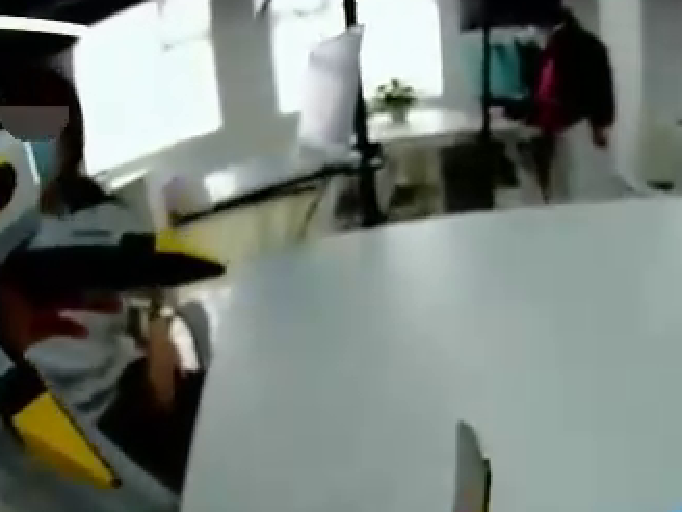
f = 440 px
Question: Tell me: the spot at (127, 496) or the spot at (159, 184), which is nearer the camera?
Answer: The spot at (127, 496).

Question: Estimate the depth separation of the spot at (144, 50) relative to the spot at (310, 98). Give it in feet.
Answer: 8.1 ft.

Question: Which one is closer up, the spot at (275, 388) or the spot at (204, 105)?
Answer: The spot at (275, 388).

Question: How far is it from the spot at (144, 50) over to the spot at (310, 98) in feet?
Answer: 11.1 ft.

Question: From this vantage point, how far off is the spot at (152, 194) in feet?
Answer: 12.6 ft.

